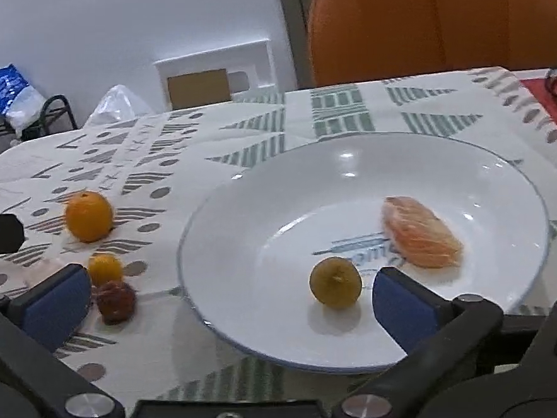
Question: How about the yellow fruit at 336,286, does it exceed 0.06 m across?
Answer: no

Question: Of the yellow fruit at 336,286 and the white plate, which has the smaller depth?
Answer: The yellow fruit is closer.

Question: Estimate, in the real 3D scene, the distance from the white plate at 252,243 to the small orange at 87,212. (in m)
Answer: It's about 0.142 m.

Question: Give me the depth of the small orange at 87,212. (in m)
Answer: 0.359 m, roughly.

